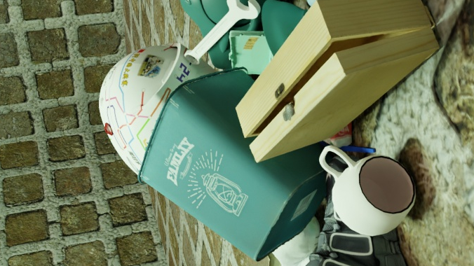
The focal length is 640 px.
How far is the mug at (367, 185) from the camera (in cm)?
75.3
